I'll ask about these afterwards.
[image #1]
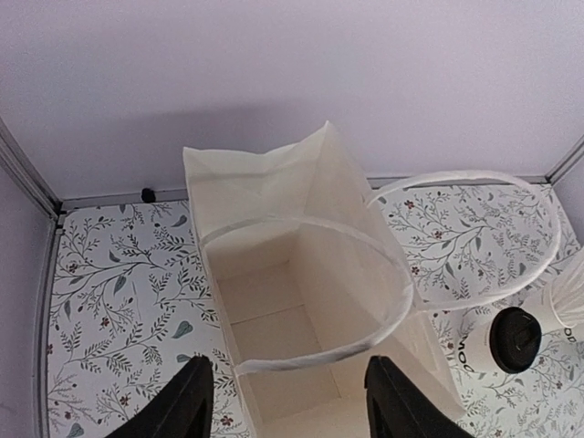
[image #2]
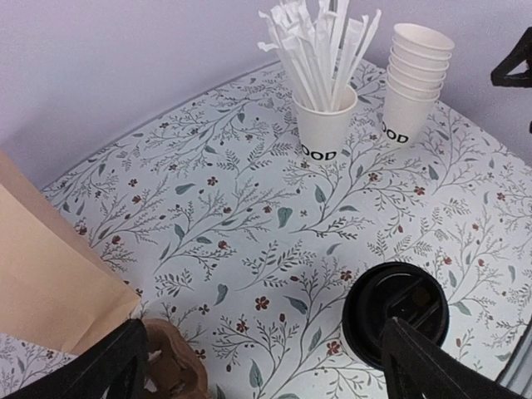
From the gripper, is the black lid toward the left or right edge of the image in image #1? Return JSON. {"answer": "right"}
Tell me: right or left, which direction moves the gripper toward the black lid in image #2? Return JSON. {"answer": "right"}
